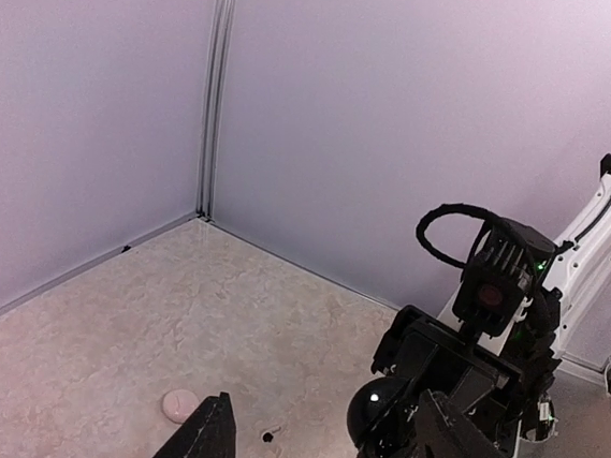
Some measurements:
checking depth order, pixel (348, 244) or pixel (107, 207) nearer the camera?
Answer:
Pixel (107, 207)
pixel (76, 262) or pixel (25, 59) nearer to camera
Answer:
Pixel (25, 59)
From this vantage point, how far off is pixel (66, 77)? Report lengths in cm.
Answer:
50.9 cm
depth of pixel (1, 203)
Report lengths in cm.
Answer:
48.1 cm
the depth at pixel (568, 365)? Report lengths in cm.
Answer:
59.3 cm
Measure pixel (25, 59) to pixel (66, 77), straight line. Report lengths in cm.
Answer:
8.6 cm
